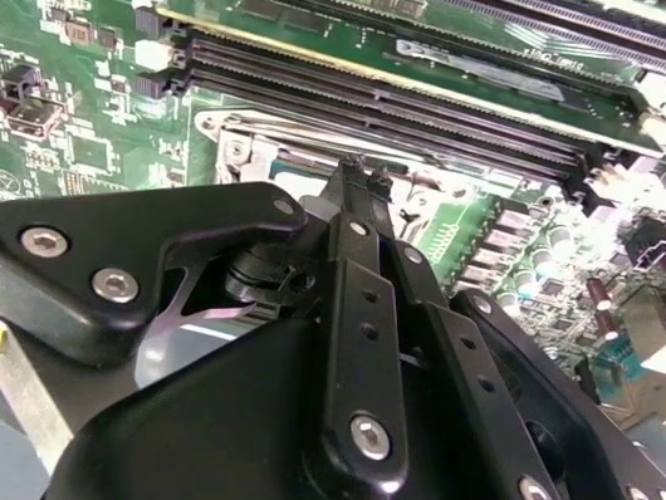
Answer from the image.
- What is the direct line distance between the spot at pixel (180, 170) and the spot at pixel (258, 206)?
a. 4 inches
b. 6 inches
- a
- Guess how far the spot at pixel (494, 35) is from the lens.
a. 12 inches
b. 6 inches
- b
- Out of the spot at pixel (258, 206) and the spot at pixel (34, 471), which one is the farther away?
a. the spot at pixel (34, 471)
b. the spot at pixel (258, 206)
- a
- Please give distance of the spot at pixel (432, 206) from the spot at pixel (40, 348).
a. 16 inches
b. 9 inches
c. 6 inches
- c
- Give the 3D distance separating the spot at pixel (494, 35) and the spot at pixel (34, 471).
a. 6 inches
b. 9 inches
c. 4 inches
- b
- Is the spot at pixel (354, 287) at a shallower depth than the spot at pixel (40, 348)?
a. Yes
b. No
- b
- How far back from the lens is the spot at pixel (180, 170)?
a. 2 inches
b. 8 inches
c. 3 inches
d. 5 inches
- b
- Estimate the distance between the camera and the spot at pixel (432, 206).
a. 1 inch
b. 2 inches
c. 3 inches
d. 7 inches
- d
